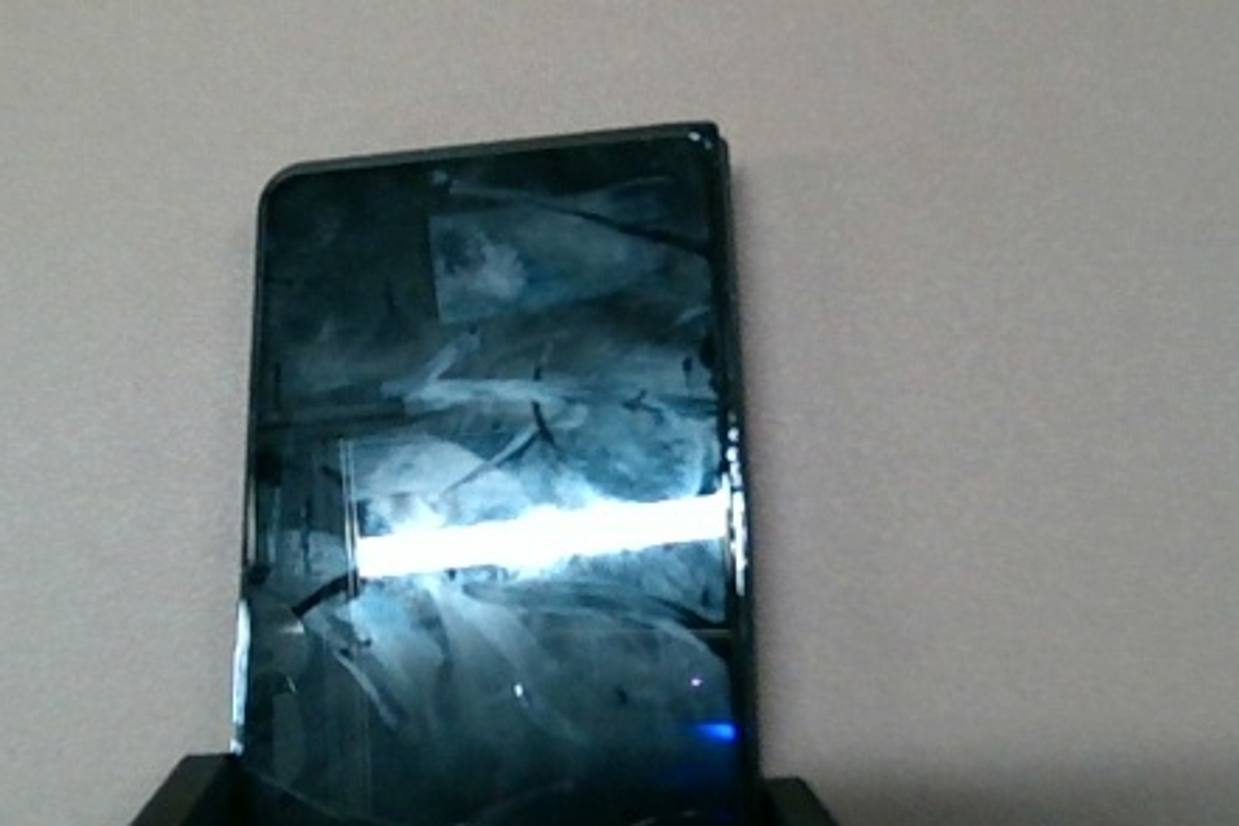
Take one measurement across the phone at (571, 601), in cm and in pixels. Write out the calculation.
True span ≈ 6.9 cm
Edges: (243, 601), (748, 601)
Span in pixels = 748 - 243 = 505 px
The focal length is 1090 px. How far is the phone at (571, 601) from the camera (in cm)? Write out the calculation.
Depth = focal length × true span / span in pixels = 1090 × 6.9 / 505 = 14.9 cm
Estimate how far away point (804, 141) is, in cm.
17.0
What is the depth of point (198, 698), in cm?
16.3
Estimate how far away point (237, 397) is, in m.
0.173
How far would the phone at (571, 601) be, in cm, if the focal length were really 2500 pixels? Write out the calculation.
Depth = focal length × true span / span in pixels = 2500 × 6.9 / 505 = 34.2 cm
